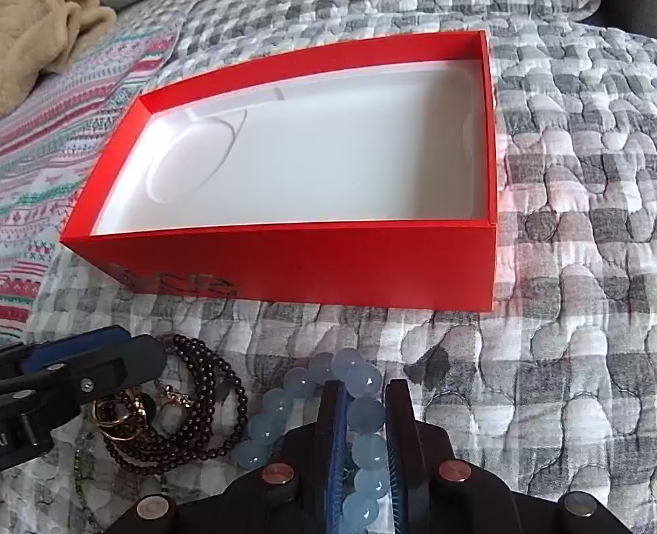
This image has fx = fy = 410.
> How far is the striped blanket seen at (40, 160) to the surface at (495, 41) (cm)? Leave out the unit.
60.1
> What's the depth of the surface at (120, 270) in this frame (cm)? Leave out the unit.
17.6
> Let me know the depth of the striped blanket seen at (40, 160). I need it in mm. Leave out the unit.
485
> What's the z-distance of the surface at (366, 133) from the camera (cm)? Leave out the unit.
14.9
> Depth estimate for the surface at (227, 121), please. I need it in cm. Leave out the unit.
18.6
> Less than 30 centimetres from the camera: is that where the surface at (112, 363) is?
yes
